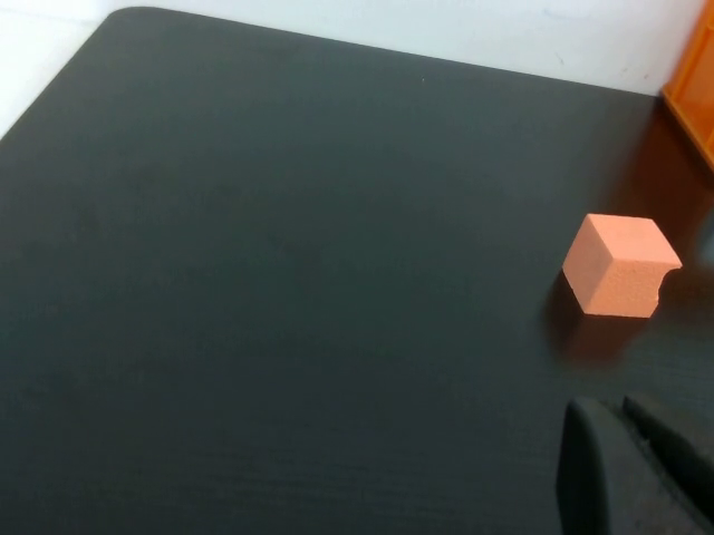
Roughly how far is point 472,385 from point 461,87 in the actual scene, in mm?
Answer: 314
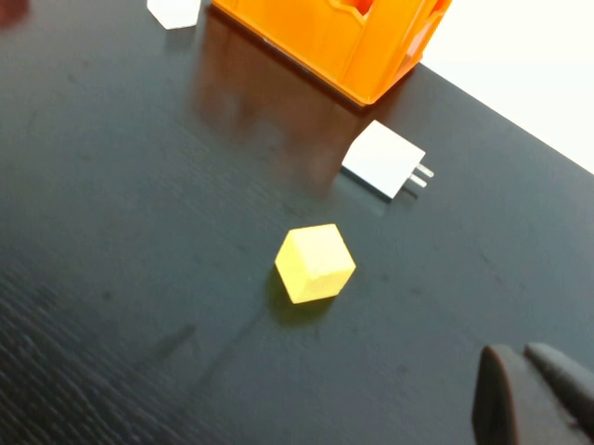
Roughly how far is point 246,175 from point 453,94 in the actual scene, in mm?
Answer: 281
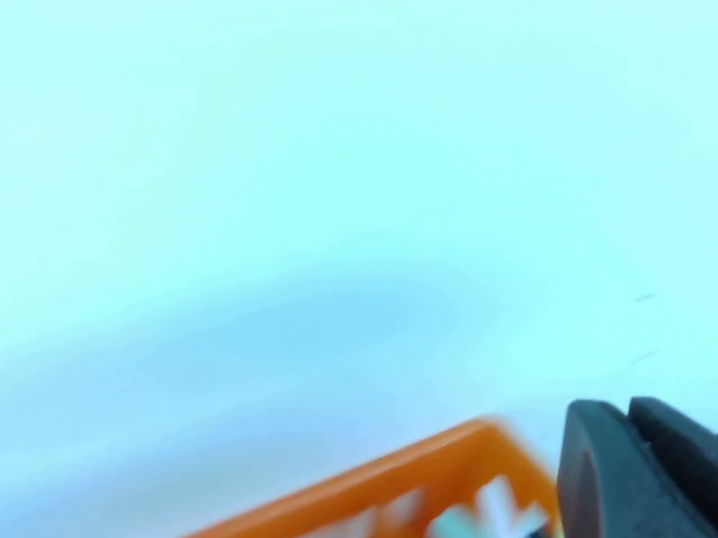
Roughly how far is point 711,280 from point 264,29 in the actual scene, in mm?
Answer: 319
